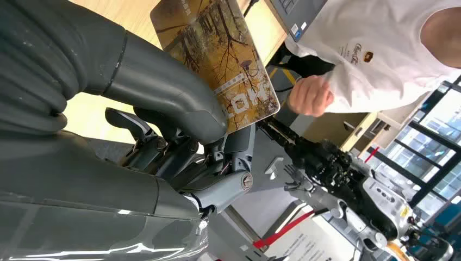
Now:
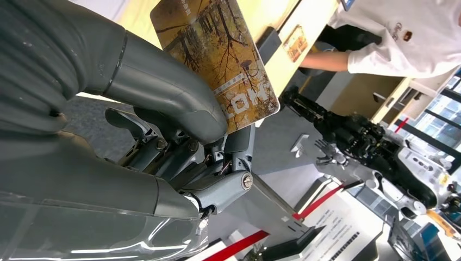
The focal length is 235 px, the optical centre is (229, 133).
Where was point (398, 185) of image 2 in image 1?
[361, 215]
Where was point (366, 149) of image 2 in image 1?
[333, 177]
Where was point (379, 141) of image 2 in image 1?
[345, 170]
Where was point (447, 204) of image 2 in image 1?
[407, 237]
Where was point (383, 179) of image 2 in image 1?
[347, 208]
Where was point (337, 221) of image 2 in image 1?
[310, 245]
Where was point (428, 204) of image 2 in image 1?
[389, 236]
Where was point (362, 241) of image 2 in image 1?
out of view
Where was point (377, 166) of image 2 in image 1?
[342, 194]
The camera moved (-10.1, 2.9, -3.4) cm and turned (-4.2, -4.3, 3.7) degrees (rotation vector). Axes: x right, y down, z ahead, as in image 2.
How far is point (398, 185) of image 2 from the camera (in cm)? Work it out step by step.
In image 1: (361, 215)
Lens distortion: small
With the camera's turn undone = (361, 215) rotated by (4.2, 4.3, -3.7) degrees = (387, 190)
Shift in x = 387 - 398 = -11 px
Pixels from centre = 387 - 229 = 158 px
Depth = (focal length * move right - pixels from centre * move ahead) / shift = (235 * (-10.1) - 158 * (-3.4)) / (-11) = (-2373.5 - (-537.2)) / (-11) = -1836.3 / (-11) = 166.9 cm
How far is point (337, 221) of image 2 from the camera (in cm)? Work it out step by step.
In image 1: (310, 245)
Lens distortion: small
With the camera's turn undone = (310, 245) rotated by (4.2, 4.3, -3.7) degrees = (334, 222)
Shift in x = 334 - 337 = -3 px, too small to triangulate
Depth by eye ≈ 719.4 cm
